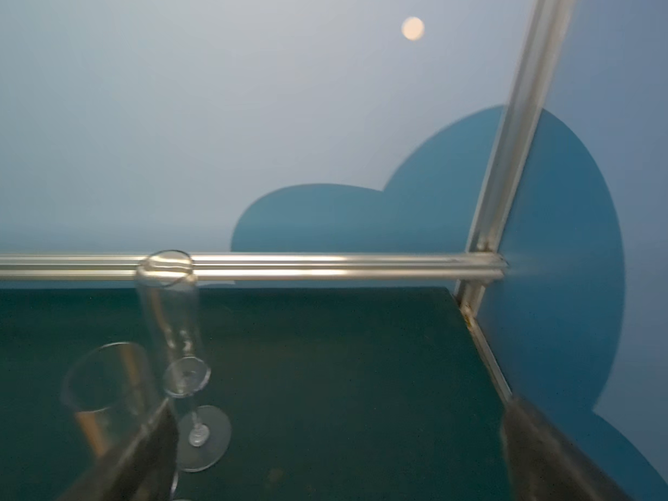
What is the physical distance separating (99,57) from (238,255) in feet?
1.048

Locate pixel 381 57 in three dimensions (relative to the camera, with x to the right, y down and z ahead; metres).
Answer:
(0.063, -0.240, 0.461)

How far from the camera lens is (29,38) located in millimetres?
419

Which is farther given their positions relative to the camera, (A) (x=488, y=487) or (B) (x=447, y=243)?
(B) (x=447, y=243)

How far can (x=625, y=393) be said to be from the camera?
0.393m

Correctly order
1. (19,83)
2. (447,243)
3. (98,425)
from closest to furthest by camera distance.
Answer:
(98,425), (19,83), (447,243)

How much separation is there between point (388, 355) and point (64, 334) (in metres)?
0.485

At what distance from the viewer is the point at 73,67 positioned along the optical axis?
1.445ft

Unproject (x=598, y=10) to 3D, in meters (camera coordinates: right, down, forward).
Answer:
(0.287, -0.244, 0.373)

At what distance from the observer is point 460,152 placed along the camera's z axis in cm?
54.8

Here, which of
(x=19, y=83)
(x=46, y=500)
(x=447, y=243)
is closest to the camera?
(x=46, y=500)

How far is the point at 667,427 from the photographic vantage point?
13.90 inches

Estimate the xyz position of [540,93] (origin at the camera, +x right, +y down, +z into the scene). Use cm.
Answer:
(27.5, -19.7, 47.0)

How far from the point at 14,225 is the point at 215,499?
0.486 m

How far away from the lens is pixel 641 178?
1.141 ft

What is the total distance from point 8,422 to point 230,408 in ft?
0.852

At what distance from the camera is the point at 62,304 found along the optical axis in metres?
0.607

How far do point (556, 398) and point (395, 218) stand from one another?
1.030 ft

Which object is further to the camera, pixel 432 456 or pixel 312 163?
pixel 312 163

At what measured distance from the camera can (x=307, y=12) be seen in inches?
16.76

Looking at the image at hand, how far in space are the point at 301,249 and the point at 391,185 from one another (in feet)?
0.600

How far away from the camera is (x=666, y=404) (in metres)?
0.352
